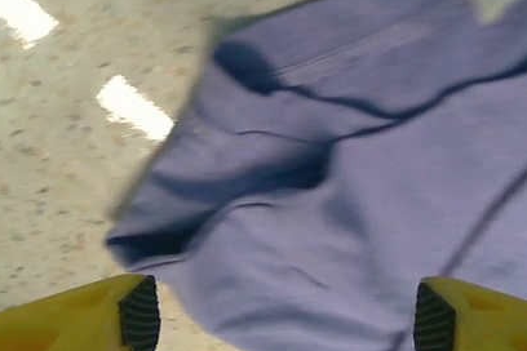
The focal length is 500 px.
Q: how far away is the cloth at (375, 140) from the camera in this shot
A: Approximately 16.8 centimetres.
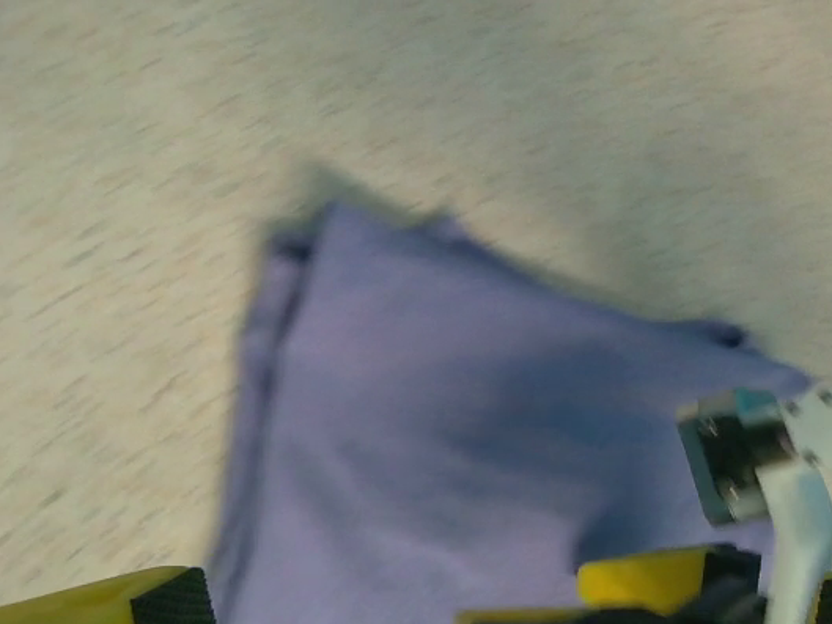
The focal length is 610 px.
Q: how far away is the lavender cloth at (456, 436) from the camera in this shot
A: Approximately 27.8 centimetres.
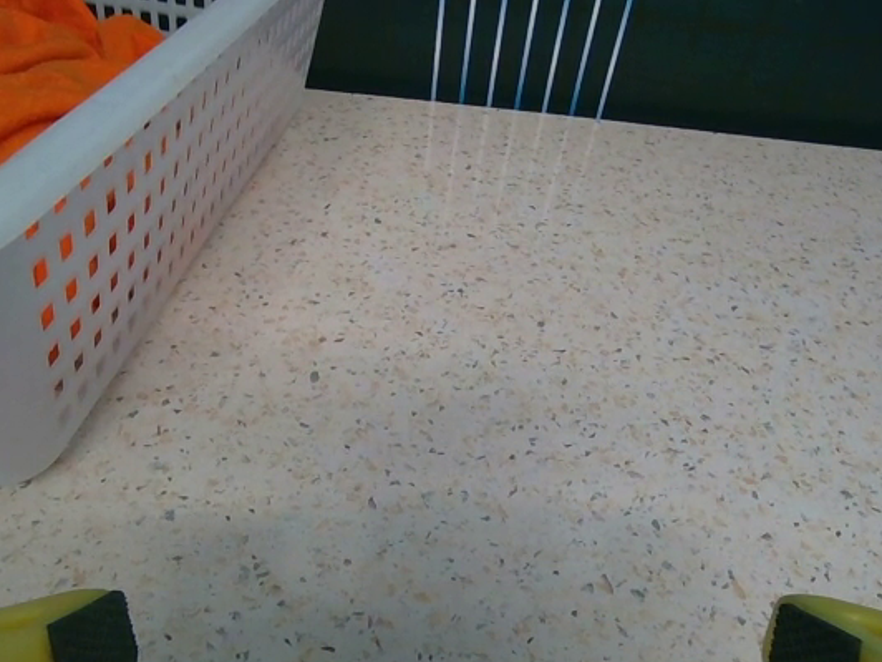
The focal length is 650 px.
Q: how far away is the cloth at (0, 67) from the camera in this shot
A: Approximately 25.9 centimetres.
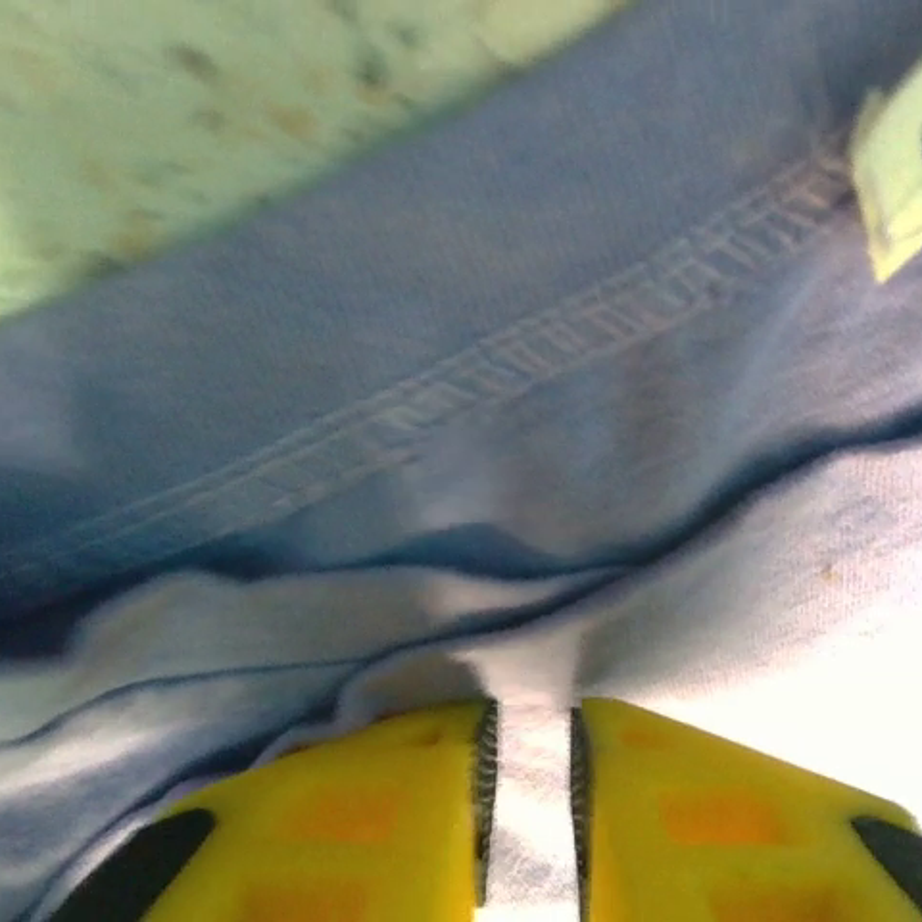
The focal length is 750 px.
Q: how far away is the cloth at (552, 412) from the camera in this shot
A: Approximately 6.7 centimetres.
